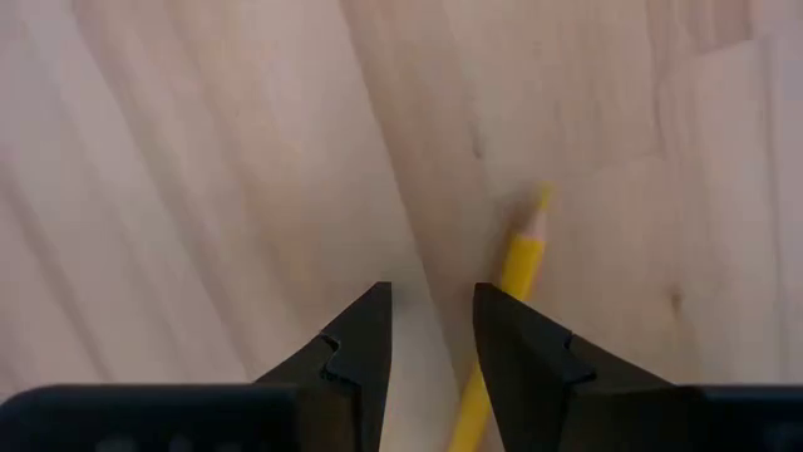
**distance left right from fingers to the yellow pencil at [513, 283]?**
2.0 centimetres to the right.

